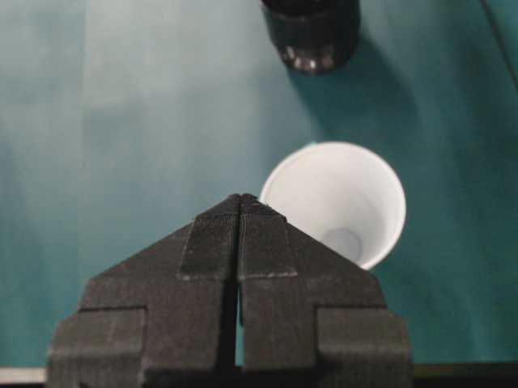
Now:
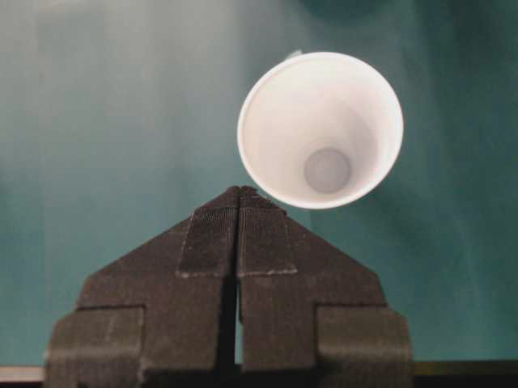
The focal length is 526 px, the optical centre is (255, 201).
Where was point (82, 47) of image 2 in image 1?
[121, 134]
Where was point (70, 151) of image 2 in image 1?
[108, 223]
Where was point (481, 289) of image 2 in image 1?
[485, 346]
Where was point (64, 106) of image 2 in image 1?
[104, 184]
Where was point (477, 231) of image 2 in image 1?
[478, 291]
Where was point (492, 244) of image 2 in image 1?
[493, 303]
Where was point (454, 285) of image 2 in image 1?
[460, 342]
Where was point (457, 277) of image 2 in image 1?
[462, 334]
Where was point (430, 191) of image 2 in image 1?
[432, 255]
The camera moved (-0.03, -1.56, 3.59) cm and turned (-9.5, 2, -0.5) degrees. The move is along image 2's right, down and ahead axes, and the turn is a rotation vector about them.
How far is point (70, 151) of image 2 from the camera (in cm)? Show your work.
Same point in image 1: (108, 223)
Lens distortion: small
Corrected for the turn = (108, 223) rotated by (9.5, -2, 0.5) degrees = (87, 134)
Parallax in x = 87 - 70 = 17 px
Pixels from centre = 87 - 255 = -168 px
Depth = (focal length × move right - pixels from centre × move ahead) / parallax = (526 × (-0.03) - (-168) × 3.59) / 17 = (-15.78 - (-603.12)) / 17 = 587.34 / 17 = 34.5 cm
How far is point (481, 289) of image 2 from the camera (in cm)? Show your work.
Same point in image 1: (485, 346)
Lens distortion: small
Corrected for the turn = (485, 346) rotated by (9.5, -2, 0.5) degrees = (456, 256)
Parallax in y = 256 - 289 = -33 px
Pixels from centre = 256 - 201 = 55 px
Depth = (focal length × move down - pixels from centre × move ahead) / parallax = (526 × (-1.56) - 55 × 3.59) / (-33) = (-820.56 - 197.45) / (-33) = -1018.01 / (-33) = 30.8 cm
